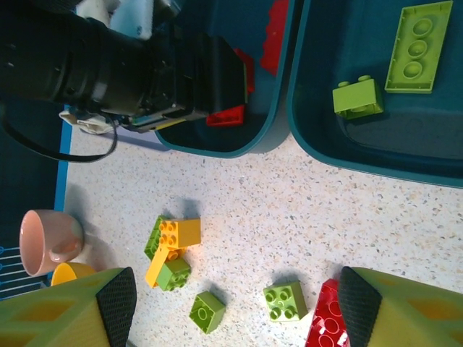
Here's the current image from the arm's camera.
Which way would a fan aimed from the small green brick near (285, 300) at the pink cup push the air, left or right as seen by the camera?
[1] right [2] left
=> [2]
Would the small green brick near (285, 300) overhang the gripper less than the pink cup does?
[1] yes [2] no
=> [1]
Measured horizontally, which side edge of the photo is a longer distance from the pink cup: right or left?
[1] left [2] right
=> [2]
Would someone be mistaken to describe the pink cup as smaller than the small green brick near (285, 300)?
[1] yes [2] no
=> [1]
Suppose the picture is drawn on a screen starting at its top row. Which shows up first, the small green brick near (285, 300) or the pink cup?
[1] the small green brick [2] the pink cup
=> [2]
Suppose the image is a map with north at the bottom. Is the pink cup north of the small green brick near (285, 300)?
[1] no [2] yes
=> [1]
